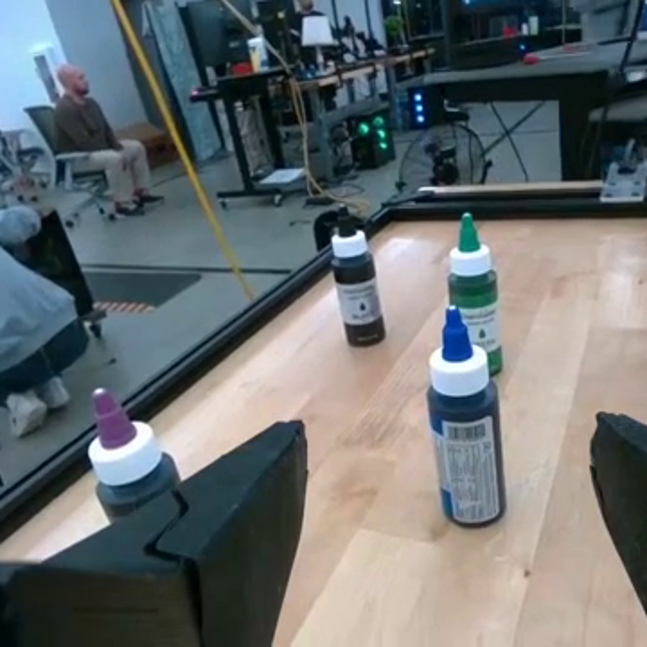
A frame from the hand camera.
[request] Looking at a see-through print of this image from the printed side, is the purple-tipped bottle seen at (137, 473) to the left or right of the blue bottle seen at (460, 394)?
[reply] Left
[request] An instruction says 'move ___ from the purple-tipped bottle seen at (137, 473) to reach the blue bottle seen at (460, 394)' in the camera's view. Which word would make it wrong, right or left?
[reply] Left
